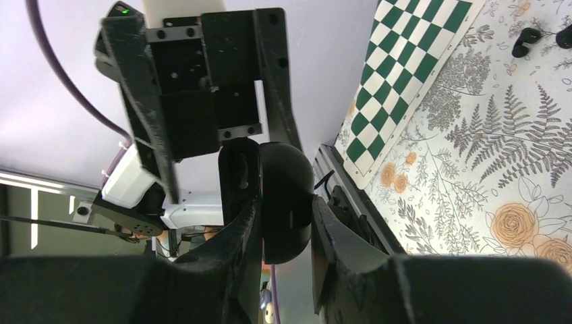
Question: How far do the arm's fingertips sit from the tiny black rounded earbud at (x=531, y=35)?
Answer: 297 millimeters

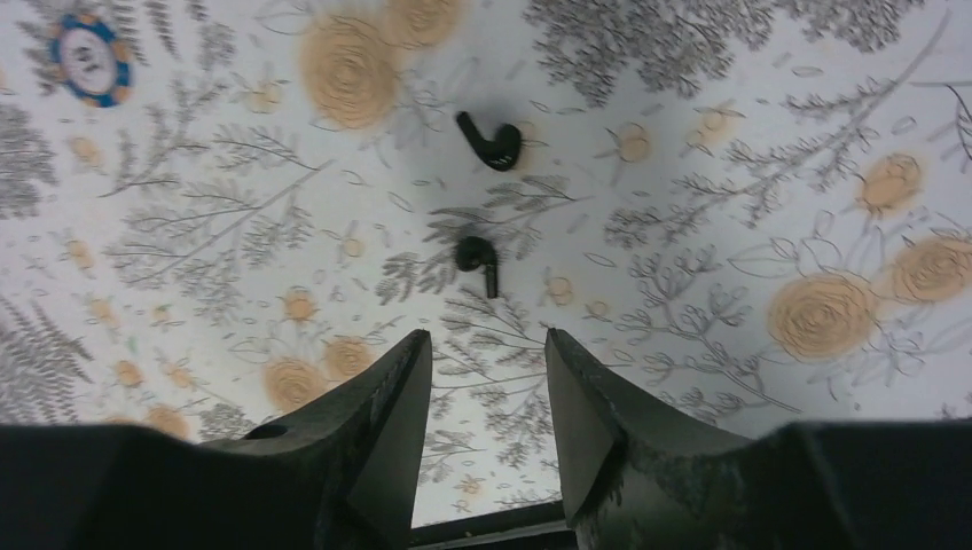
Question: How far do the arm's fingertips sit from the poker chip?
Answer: 236 millimeters

